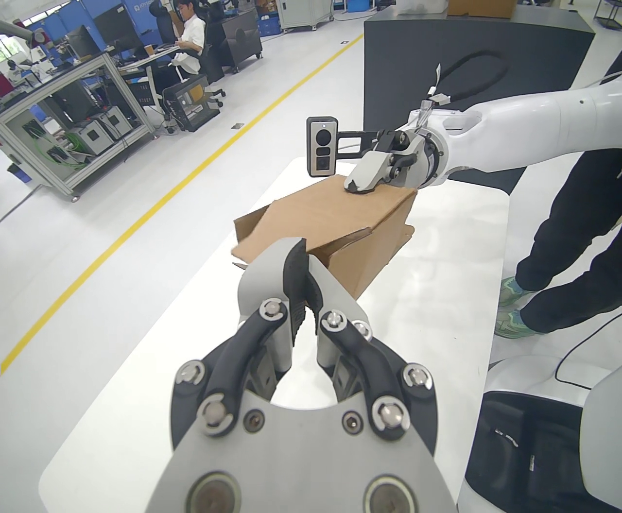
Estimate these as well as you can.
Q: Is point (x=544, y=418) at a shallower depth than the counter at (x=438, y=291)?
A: no
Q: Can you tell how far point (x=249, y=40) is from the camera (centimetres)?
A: approximately 349.2cm
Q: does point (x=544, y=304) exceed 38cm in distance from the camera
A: yes
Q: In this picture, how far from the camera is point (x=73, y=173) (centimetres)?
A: approximately 216.3cm
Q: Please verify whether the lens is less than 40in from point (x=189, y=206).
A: no
